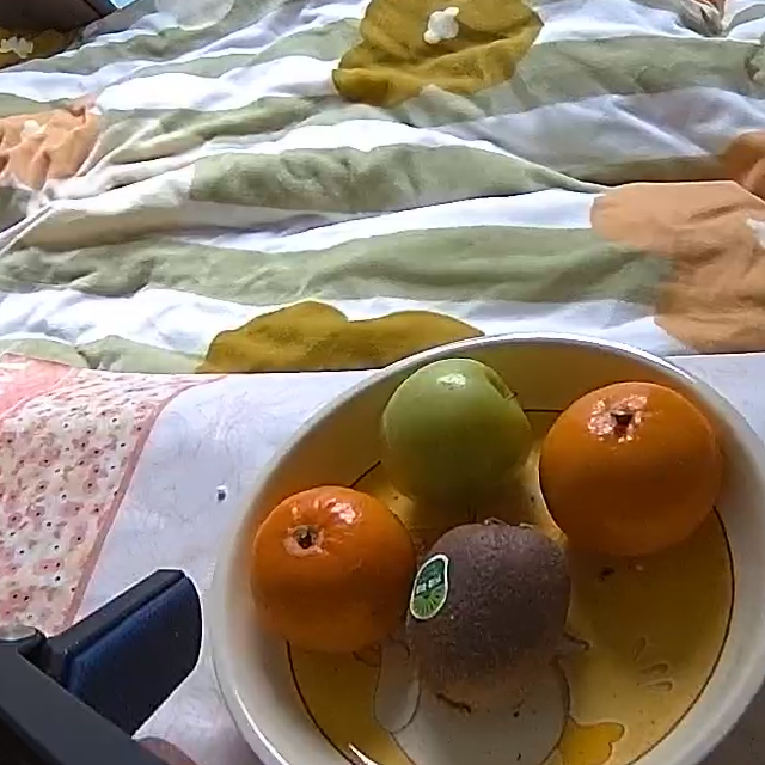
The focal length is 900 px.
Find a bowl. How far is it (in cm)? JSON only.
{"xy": [548, 369], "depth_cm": 35.6}
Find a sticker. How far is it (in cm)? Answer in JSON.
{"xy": [435, 580], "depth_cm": 27.9}
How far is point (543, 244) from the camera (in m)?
0.703
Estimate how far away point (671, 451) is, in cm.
28.6
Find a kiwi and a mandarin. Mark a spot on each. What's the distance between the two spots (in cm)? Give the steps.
Kiwi: pixel (495, 585), depth ≈ 27.0 cm
Mandarin: pixel (634, 460), depth ≈ 28.5 cm
Offset across the image ≈ 5.8 cm
Depth offset = 28.5 − 27.0 = 1.5 cm
Distance = √(offset across the image² + depth offset²) = √(5.8² + 1.5²) = 6.0 cm
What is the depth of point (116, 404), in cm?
45.1
